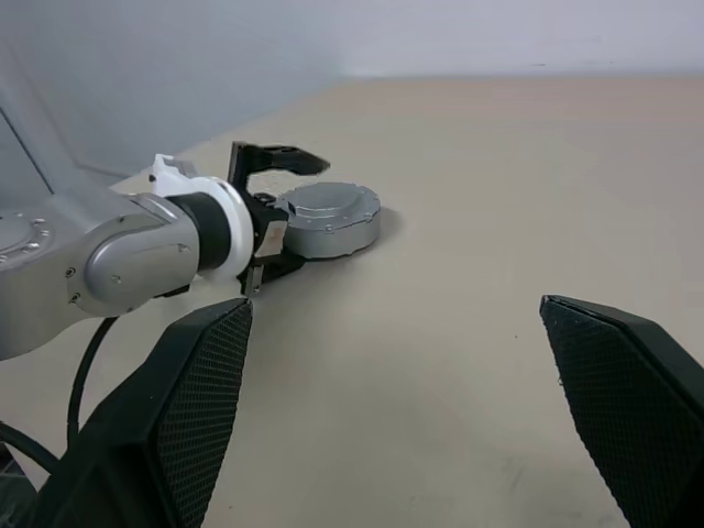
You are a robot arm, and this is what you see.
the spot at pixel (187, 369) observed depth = 0.07 metres.
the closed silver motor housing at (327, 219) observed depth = 0.33 metres.
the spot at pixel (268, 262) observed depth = 0.31 metres.
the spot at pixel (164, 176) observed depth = 0.28 metres.
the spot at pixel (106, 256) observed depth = 0.20 metres.
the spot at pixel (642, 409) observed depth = 0.07 metres.
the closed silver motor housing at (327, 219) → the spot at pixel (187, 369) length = 0.27 metres.
